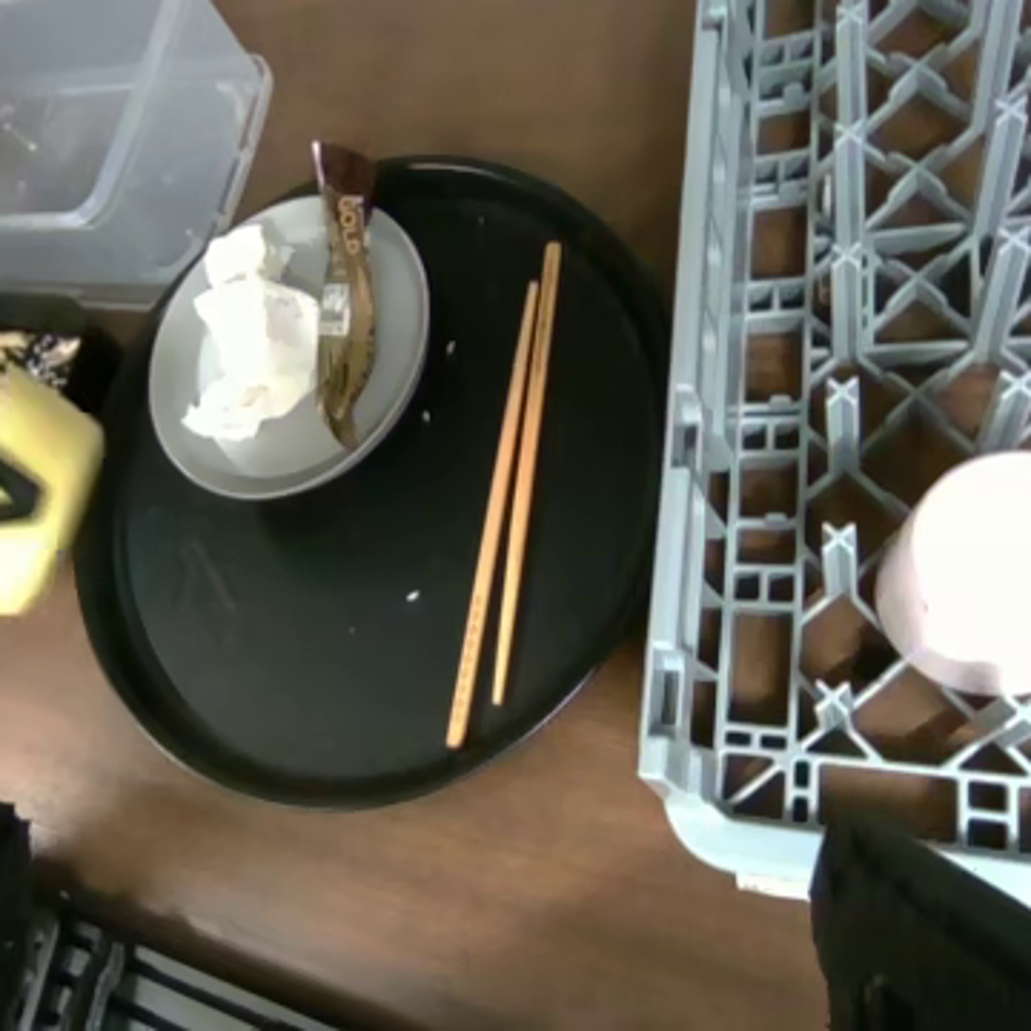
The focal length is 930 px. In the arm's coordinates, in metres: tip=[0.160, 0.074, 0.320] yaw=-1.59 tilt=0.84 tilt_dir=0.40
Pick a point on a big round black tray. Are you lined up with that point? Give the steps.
Big round black tray: pixel (310, 660)
Spot straight below the gripper: (738, 829)
Error right in the image ~ -0.211 m
Error up in the image ~ 0.082 m
Image right, in the arm's axes = (cos(yaw), sin(yaw)) = (cos(-1.59), sin(-1.59)) = (-0.019, -1.000)
Image up, in the arm's axes = (-sin(yaw), cos(yaw)) = (1.000, -0.019)
Move = error right * image right + error up * image up = -0.211 * (-0.019, -1.000) + 0.082 * (1.000, -0.019) = (0.086, 0.209) m
Target = tip + move = (0.160, 0.074) + (0.086, 0.209) = (0.246, 0.283) m
Length of the move = sqrt(0.086**2 + 0.209**2) = 0.226 m
Lined up (within 0.02 m)? 0.226 >= 0.02, so no
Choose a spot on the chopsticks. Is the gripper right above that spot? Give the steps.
Chopsticks: pixel (499, 491)
Spot straight below the gripper: (738, 829)
Error right in the image ~ -0.102 m
Error up in the image ~ 0.159 m
Image right, in the arm's axes = (cos(yaw), sin(yaw)) = (cos(-1.59), sin(-1.59)) = (-0.019, -1.000)
Image up, in the arm's axes = (-sin(yaw), cos(yaw)) = (1.000, -0.019)
Move = error right * image right + error up * image up = -0.102 * (-0.019, -1.000) + 0.159 * (1.000, -0.019) = (0.161, 0.099) m
Target = tip + move = (0.160, 0.074) + (0.161, 0.099) = (0.321, 0.173) m
Length of the move = sqrt(0.161**2 + 0.099**2) = 0.189 m
Lined up (within 0.02 m)? 0.189 >= 0.02, so no
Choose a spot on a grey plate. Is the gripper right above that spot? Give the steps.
Grey plate: pixel (402, 339)
Spot straight below the gripper: (738, 829)
Error right in the image ~ -0.151 m
Error up in the image ~ 0.247 m
Image right, in the arm's axes = (cos(yaw), sin(yaw)) = (cos(-1.59), sin(-1.59)) = (-0.019, -1.000)
Image up, in the arm's axes = (-sin(yaw), cos(yaw)) = (1.000, -0.019)
Move = error right * image right + error up * image up = -0.151 * (-0.019, -1.000) + 0.247 * (1.000, -0.019) = (0.250, 0.146) m
Target = tip + move = (0.160, 0.074) + (0.250, 0.146) = (0.410, 0.220) m
Length of the move = sqrt(0.250**2 + 0.146**2) = 0.290 m
Lined up (within 0.02 m)? 0.290 >= 0.02, so no
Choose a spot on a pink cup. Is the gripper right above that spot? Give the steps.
Pink cup: pixel (1006, 568)
Spot straight below the gripper: (738, 829)
Error right in the image ~ 0.092 m
Error up in the image ~ 0.075 m
Image right, in the arm's axes = (cos(yaw), sin(yaw)) = (cos(-1.59), sin(-1.59)) = (-0.019, -1.000)
Image up, in the arm's axes = (-sin(yaw), cos(yaw)) = (1.000, -0.019)
Move = error right * image right + error up * image up = 0.092 * (-0.019, -1.000) + 0.075 * (1.000, -0.019) = (0.073, -0.093) m
Target = tip + move = (0.160, 0.074) + (0.073, -0.093) = (0.233, -0.019) m
Length of the move = sqrt(0.073**2 + (-0.093)**2) = 0.118 m
Lined up (within 0.02 m)? 0.118 >= 0.02, so no
